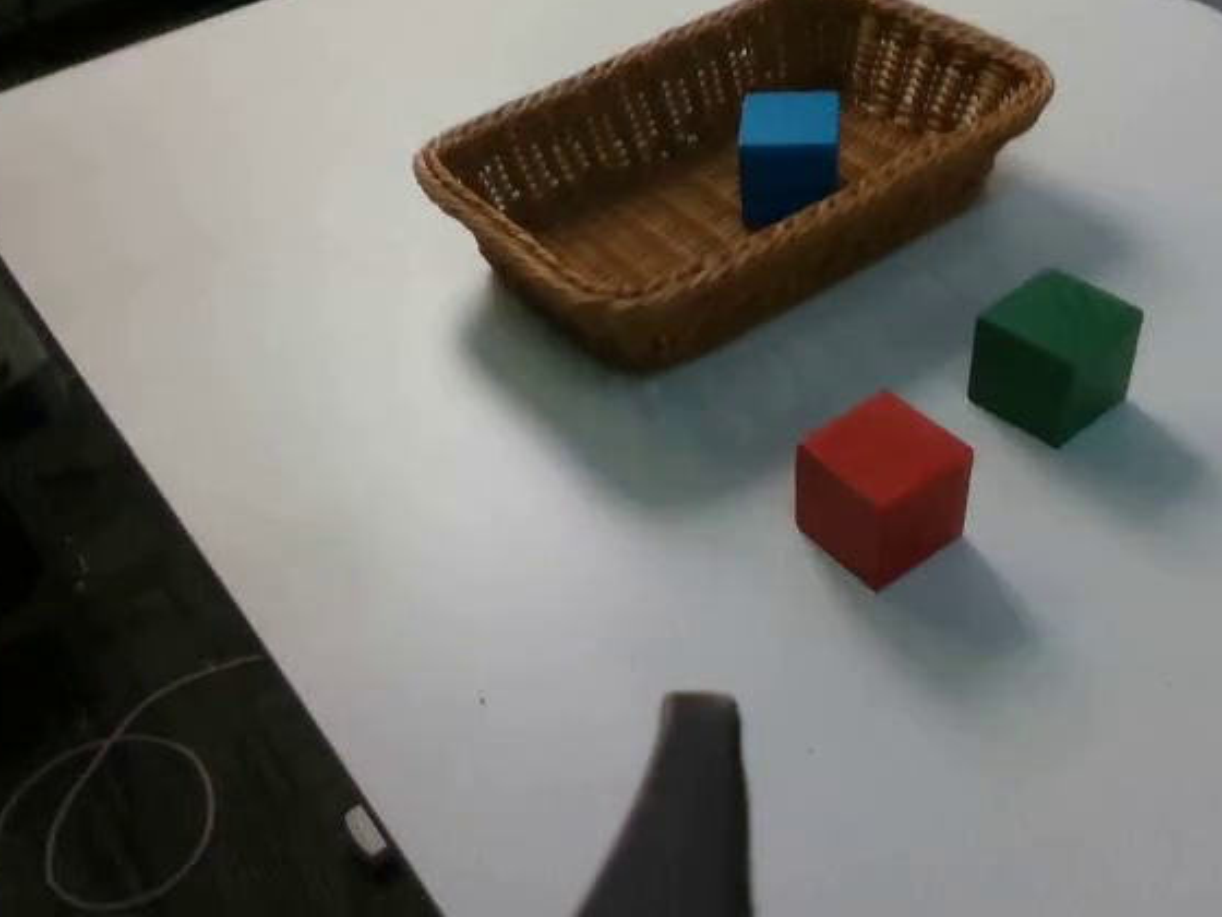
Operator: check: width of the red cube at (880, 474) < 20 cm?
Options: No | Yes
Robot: Yes
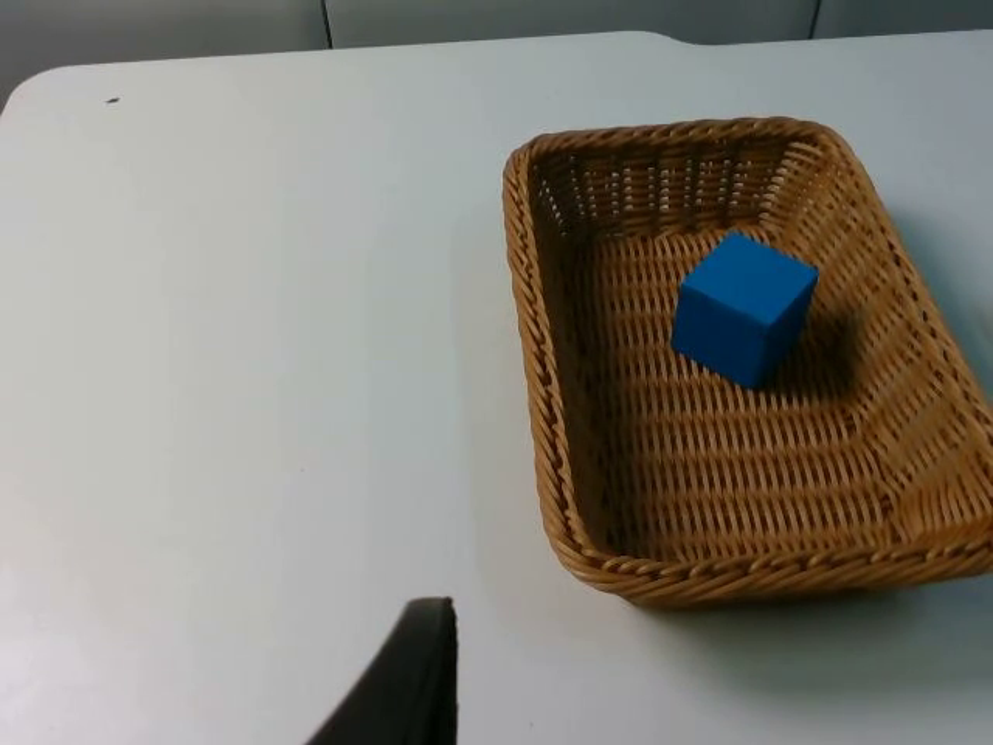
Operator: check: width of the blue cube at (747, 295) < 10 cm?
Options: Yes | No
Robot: Yes
